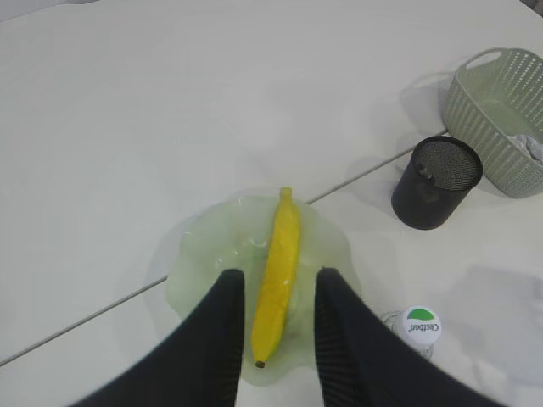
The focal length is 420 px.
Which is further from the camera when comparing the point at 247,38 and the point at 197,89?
the point at 247,38

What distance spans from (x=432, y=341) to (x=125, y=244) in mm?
394

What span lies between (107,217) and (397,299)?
0.397m

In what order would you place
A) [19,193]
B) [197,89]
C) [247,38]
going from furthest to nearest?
[247,38] > [197,89] > [19,193]

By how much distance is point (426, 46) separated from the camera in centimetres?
76.9

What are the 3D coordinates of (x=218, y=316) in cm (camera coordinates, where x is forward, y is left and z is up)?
(9.0, 1.1, -2.7)

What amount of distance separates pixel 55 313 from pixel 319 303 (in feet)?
1.633

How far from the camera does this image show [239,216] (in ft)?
1.748

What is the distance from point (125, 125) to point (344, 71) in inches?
14.93

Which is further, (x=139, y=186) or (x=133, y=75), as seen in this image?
(x=133, y=75)

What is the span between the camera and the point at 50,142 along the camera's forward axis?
2.095 feet

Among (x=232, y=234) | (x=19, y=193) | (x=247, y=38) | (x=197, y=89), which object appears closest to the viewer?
(x=232, y=234)

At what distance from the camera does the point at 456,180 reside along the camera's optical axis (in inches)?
21.56

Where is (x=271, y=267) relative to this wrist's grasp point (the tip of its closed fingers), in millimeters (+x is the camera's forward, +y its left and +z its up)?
(382, 2, -63)

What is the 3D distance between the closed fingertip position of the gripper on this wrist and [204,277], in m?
0.406

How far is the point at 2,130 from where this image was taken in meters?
0.649

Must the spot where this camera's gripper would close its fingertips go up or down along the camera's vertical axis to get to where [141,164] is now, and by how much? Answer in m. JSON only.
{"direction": "up", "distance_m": 0.069}

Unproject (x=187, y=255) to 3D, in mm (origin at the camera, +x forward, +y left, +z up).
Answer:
(497, 100, -79)

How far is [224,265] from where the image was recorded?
533 millimetres

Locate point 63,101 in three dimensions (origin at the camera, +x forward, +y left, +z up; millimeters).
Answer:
(683, 339, 142)

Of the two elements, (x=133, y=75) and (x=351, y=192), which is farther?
(x=133, y=75)

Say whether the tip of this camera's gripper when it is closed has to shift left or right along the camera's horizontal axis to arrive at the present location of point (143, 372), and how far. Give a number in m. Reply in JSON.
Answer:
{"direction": "left", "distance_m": 0.024}

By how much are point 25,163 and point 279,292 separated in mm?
424

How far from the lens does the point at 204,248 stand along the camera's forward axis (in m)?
0.516

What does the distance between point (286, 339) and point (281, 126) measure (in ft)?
1.085

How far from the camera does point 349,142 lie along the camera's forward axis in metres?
0.650

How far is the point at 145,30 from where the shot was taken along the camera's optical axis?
77.7cm
